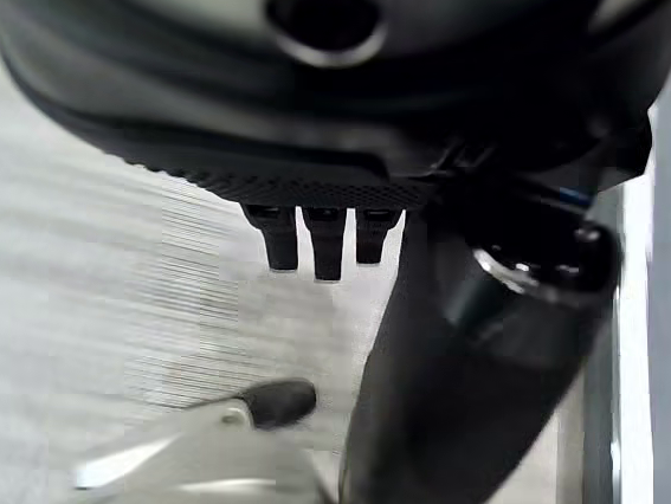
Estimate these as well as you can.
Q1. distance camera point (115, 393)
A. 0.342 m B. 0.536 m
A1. B.

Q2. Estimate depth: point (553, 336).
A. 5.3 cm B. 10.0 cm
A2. A.

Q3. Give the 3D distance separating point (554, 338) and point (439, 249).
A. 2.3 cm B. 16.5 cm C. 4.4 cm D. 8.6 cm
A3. A.

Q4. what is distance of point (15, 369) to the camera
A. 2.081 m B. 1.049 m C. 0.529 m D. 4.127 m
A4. C.

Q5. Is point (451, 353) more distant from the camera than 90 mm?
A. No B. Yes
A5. A.

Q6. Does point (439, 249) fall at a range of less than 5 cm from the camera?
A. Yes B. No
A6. B.

